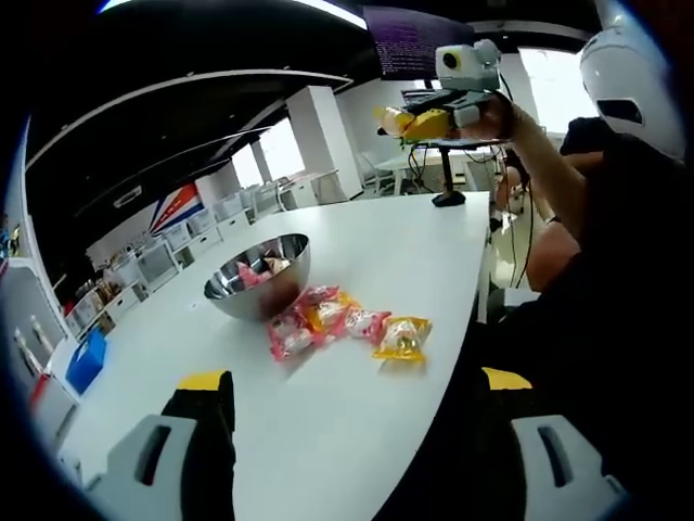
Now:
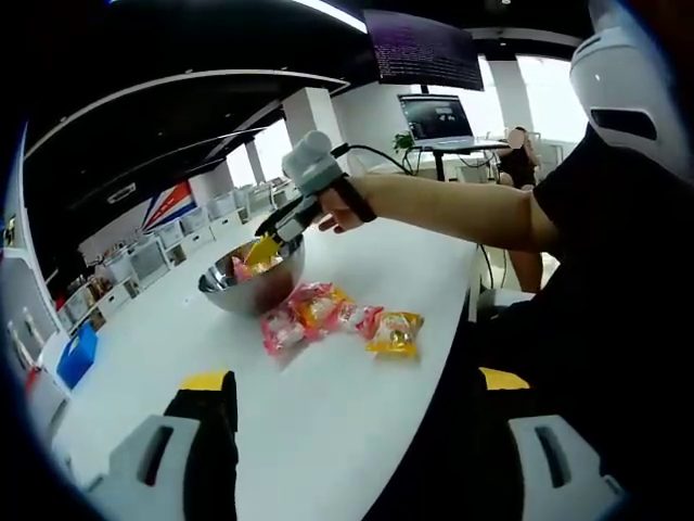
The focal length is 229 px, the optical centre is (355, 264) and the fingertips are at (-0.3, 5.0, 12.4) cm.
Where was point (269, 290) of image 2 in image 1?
[275, 295]
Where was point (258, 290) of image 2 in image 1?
[264, 295]
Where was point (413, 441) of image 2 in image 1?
[420, 448]
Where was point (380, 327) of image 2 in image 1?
[387, 333]
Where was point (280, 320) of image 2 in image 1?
[287, 325]
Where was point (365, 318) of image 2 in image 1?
[373, 323]
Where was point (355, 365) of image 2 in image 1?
[361, 372]
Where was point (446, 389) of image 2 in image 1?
[453, 395]
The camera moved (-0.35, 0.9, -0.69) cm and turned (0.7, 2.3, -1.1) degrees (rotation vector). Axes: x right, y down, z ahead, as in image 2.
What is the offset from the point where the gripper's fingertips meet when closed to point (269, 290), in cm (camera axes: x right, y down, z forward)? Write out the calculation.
Match in image 1: (275, 295)
Lens distortion: small
Corrected for the turn = (275, 295) rotated by (-0.7, -2.3, 1.1) degrees = (264, 297)
Parallax in y = 297 - 290 = 7 px, too small to triangulate
Depth: about 29.9 cm
Right of the camera: about -11.8 cm
Down from the camera: about 3.6 cm
From the fingertips = (right, down, depth) - fingertips = (-11.8, 3.6, 29.9) - (-0.3, 5.0, 12.4) = (-11.5, -1.4, 17.5) cm
Would closing now pinch that exact spot? no
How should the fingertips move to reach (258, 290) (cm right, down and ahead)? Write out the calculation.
Match in image 1: (264, 295)
Lens distortion: small
Corrected for the turn = (264, 295) rotated by (-0.7, -2.3, 1.1) degrees = (252, 297)
Parallax in y = 297 - 290 = 7 px, too small to triangulate
Depth: about 28.5 cm
Right of the camera: about -12.9 cm
Down from the camera: about 3.5 cm
From the fingertips = (right, down, depth) - fingertips = (-12.9, 3.5, 28.5) - (-0.3, 5.0, 12.4) = (-12.6, -1.5, 16.1) cm
Would closing now pinch that exact spot? no
